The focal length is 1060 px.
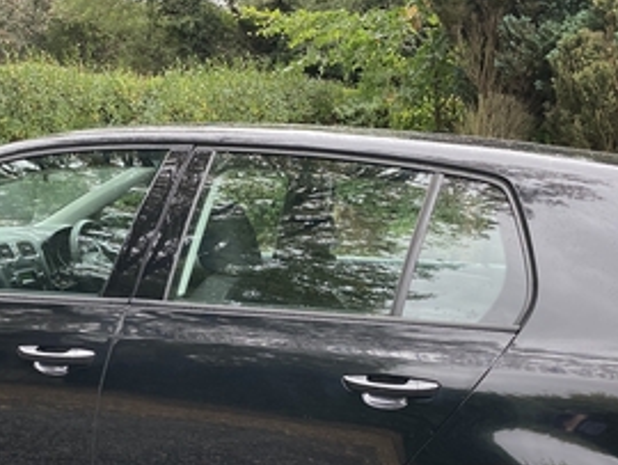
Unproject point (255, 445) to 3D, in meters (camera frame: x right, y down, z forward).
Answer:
(-0.15, 0.59, 2.91)

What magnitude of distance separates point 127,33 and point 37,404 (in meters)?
20.7

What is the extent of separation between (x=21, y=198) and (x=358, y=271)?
3.96ft

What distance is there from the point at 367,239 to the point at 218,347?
0.53 m

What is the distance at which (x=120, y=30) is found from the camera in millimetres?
22819

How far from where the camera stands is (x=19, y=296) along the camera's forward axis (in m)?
3.24

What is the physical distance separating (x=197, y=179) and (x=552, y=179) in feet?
3.38

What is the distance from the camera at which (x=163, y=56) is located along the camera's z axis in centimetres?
2273

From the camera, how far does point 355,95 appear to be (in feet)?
39.3

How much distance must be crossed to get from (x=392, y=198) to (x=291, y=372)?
592 millimetres

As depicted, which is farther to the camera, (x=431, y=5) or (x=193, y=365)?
(x=431, y=5)

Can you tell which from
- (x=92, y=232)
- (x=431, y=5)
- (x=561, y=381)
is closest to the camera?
(x=561, y=381)

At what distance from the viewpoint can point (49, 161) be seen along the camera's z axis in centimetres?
346

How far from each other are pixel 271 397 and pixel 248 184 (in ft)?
2.25

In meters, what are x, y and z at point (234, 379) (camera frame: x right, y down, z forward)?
(-0.21, 0.41, 2.93)

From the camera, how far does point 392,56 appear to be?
11.4 m

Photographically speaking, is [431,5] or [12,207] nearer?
[12,207]

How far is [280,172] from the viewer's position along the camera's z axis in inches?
126

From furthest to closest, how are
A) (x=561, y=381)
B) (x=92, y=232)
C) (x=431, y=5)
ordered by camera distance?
(x=431, y=5), (x=92, y=232), (x=561, y=381)

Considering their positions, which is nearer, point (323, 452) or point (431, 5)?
point (323, 452)

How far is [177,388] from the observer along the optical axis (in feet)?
9.77

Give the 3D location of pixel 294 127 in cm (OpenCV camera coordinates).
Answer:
(-5, -35, 359)

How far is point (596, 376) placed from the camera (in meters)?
2.72
